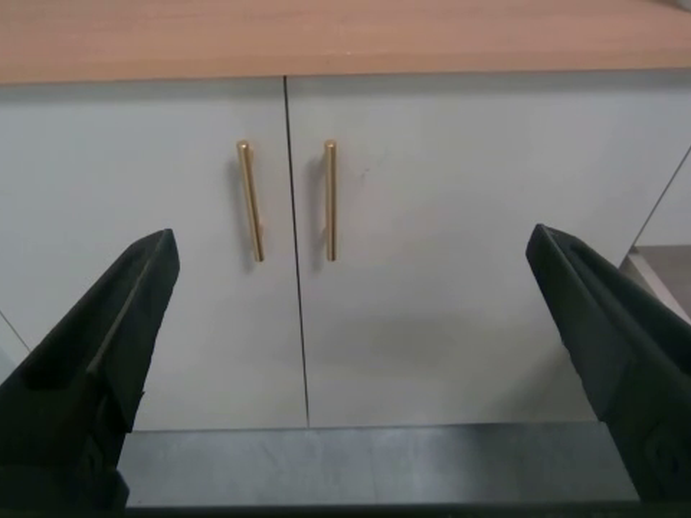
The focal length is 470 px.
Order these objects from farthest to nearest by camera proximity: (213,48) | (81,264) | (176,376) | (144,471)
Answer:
(144,471)
(176,376)
(81,264)
(213,48)

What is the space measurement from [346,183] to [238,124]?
0.114m

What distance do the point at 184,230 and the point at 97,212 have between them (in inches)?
3.40

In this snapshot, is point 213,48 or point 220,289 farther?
point 220,289

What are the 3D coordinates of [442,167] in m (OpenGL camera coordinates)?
(0.090, 0.086, -0.446)

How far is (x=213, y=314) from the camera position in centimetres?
57.1

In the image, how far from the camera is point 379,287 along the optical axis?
554 mm

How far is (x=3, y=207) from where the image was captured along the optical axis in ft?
1.472

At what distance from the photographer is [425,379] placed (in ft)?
2.309

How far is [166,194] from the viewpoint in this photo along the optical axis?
44.5 centimetres

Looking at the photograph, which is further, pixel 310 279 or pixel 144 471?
pixel 144 471

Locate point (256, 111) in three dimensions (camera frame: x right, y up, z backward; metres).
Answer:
(-0.074, 0.124, -0.391)

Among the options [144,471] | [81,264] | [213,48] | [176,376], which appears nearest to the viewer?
[213,48]

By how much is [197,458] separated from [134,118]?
0.697 meters

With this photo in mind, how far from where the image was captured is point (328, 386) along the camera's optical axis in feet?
2.293

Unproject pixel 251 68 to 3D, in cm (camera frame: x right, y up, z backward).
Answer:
(-7.3, 14.6, -35.8)

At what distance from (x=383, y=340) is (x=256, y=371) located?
0.188 m

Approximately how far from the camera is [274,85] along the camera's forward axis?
377 mm

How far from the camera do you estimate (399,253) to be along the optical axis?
20.48 inches

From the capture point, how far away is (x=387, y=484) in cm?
85.3

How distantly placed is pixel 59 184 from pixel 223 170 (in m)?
0.160

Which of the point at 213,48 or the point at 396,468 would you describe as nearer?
the point at 213,48

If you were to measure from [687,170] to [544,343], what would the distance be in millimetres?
284
